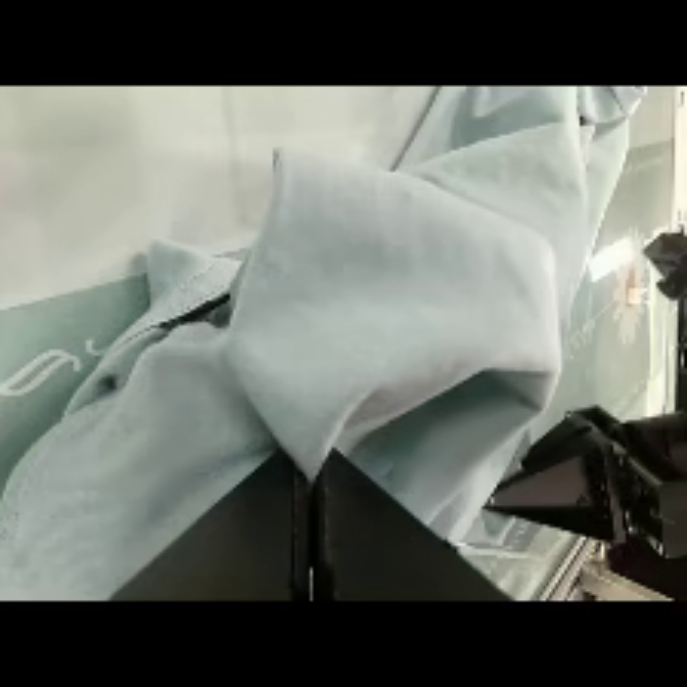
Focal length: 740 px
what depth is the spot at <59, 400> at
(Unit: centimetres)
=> 20.9 cm
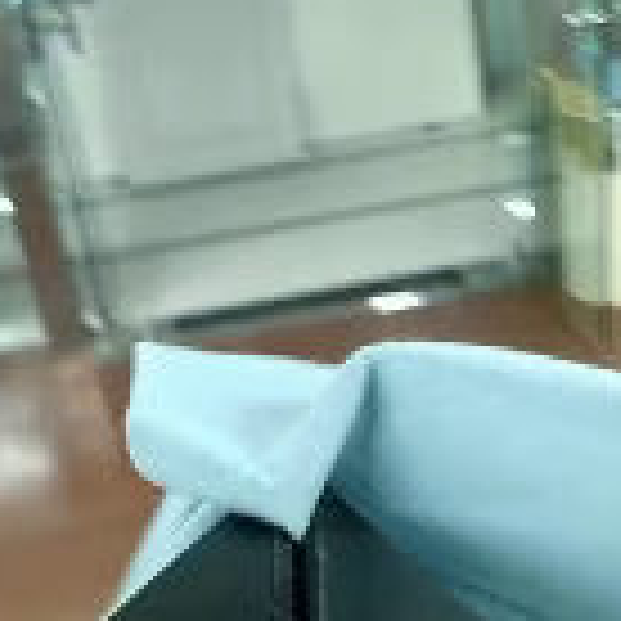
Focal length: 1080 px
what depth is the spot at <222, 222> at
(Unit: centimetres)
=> 151.8 cm
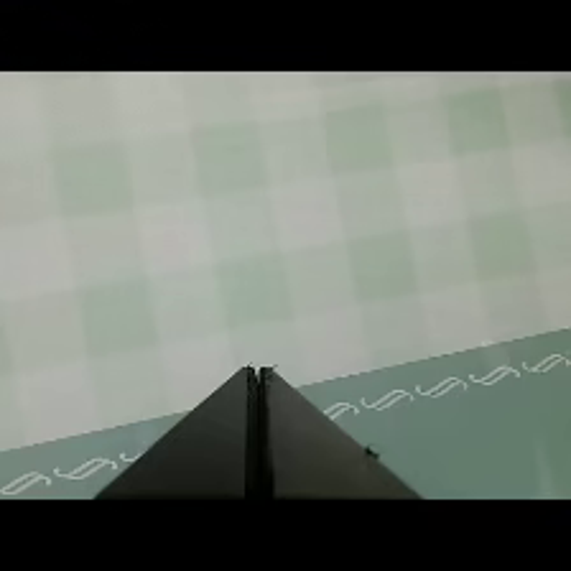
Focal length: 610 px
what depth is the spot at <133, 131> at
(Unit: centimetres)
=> 34.2 cm
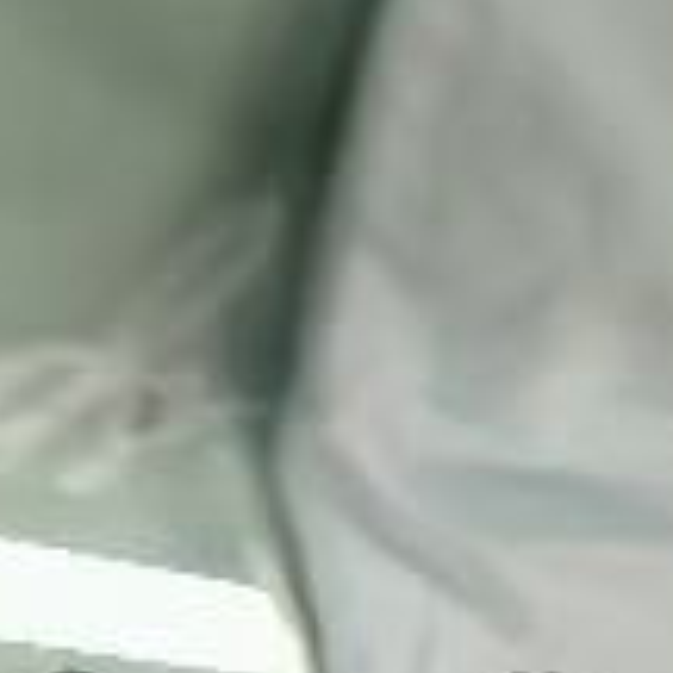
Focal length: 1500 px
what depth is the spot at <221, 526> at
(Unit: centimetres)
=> 21.3 cm
